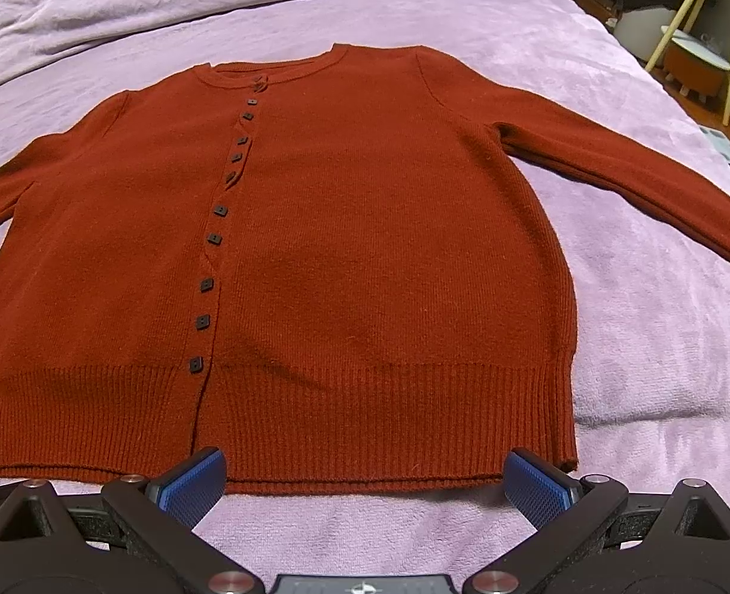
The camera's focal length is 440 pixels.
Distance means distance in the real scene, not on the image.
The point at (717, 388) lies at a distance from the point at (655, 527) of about ten inches.
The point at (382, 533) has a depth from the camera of nine inches.
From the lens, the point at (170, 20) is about twenty-seven inches away.
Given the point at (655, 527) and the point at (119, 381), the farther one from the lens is the point at (119, 381).
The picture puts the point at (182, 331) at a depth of eleven inches.
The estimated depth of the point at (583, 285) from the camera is eleven inches.
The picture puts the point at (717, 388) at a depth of nine inches.
